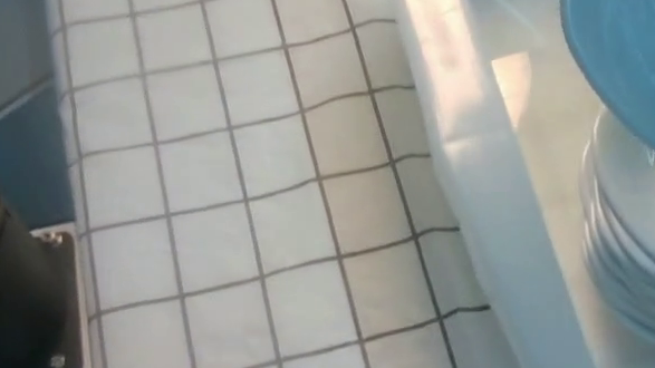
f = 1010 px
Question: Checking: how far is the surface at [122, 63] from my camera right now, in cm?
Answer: 60.5 centimeters.

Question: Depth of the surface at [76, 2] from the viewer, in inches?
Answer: 25.1 inches.

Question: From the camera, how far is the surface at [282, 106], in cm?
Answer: 57.2 centimeters.

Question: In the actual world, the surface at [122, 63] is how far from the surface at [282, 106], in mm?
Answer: 99 millimeters.

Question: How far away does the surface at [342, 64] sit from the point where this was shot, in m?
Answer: 0.583 meters.

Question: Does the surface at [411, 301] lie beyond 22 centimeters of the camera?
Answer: Yes.

